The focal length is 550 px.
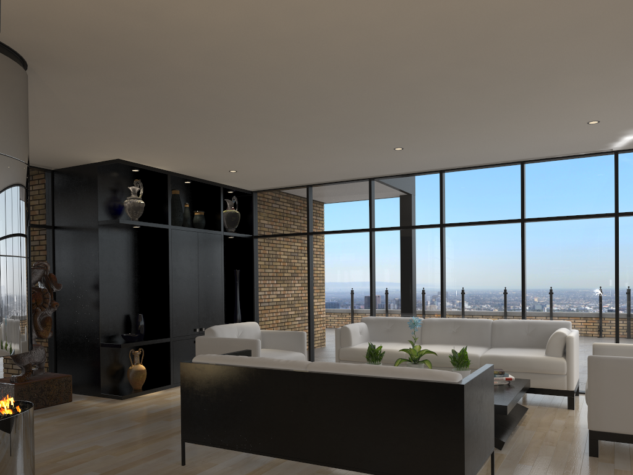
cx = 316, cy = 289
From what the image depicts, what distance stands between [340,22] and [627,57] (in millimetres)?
1934

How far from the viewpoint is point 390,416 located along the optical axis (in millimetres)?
3152

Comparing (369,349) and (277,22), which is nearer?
(277,22)

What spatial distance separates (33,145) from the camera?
5.53m

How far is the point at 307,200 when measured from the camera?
313 inches

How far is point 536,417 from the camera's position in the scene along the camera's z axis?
5.19m

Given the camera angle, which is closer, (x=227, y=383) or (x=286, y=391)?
(x=286, y=391)

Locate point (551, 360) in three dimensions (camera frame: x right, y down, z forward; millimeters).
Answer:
(2390, 717, 5560)

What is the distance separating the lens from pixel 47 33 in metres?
3.09

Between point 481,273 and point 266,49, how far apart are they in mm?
4399

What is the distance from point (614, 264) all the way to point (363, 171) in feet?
10.3

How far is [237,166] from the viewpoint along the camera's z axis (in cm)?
663

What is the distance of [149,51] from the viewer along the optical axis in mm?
3341

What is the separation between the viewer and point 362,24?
3028mm

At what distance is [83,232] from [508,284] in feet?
16.9

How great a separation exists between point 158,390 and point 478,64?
510 cm

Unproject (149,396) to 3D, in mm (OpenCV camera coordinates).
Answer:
(-1964, 1248, 6411)

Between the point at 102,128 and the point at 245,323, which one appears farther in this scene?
the point at 245,323

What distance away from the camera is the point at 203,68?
11.9 feet

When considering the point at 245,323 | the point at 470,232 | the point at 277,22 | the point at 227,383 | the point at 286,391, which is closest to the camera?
the point at 277,22

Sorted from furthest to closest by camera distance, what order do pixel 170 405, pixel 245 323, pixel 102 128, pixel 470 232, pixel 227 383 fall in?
pixel 470 232 > pixel 245 323 > pixel 170 405 > pixel 102 128 > pixel 227 383

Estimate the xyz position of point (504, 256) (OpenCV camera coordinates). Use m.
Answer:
(2.30, -0.41, 6.69)

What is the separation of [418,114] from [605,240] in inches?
117
